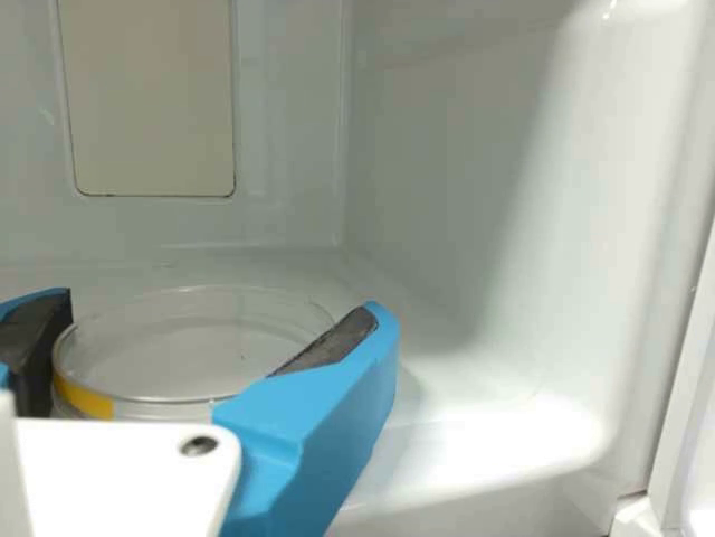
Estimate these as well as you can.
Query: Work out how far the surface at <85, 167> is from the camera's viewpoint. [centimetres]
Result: Approx. 32.7 cm
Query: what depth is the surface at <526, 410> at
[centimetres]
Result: Approx. 15.2 cm
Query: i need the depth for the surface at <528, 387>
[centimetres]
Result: Approx. 16.2 cm
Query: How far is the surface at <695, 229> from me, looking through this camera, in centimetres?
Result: Approx. 12.3 cm
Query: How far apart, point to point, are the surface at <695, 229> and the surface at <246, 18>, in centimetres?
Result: Approx. 28.4 cm
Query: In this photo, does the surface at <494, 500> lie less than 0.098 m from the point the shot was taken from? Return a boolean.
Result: False
